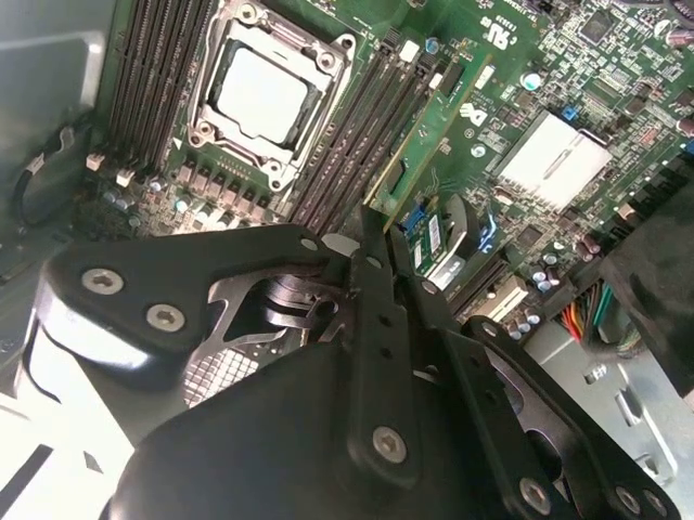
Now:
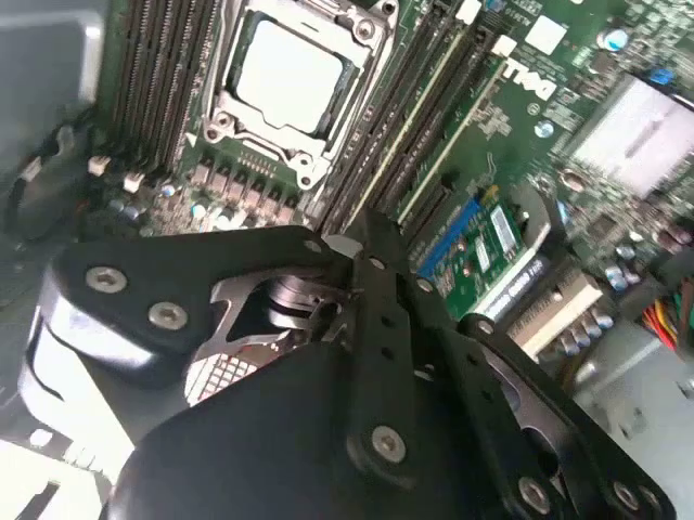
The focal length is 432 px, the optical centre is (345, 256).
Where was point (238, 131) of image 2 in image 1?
[217, 138]
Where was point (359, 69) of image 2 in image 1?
[322, 93]
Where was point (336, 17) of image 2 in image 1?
[303, 49]
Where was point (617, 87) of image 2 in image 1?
[537, 119]
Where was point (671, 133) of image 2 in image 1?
[581, 160]
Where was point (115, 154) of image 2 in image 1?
[109, 152]
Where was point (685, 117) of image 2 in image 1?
[591, 147]
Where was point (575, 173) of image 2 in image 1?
[503, 189]
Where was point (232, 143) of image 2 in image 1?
[213, 148]
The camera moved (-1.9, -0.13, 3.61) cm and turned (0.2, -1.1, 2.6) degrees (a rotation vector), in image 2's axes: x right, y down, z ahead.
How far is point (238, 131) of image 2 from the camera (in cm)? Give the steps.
In image 1: (217, 138)
Lens distortion: small
Without the rotation = (217, 138) rotated by (-0.2, 1.1, -2.6) degrees = (221, 146)
Disparity in x = 221 - 238 = -17 px
Pixels from centre = 221 - 345 = -124 px
Depth = (focal length × move right - pixels from centre × move ahead) / disparity = (432 × (-1.9) - (-124) × 3.61) / (-17) = (-820.8 - (-447.64)) / (-17) = -373.16 / (-17) = 22.0 cm
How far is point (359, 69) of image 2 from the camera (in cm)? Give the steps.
In image 1: (322, 93)
Lens distortion: small
Without the rotation = (322, 93) rotated by (-0.2, 1.1, -2.6) degrees = (323, 96)
Disparity in x = 323 - 359 = -36 px
Pixels from centre = 323 - 345 = -22 px
Depth = (focal length × move right - pixels from centre × move ahead) / disparity = (432 × (-1.9) - (-22) × 3.61) / (-36) = (-820.8 - (-79.42)) / (-36) = -741.38 / (-36) = 20.6 cm
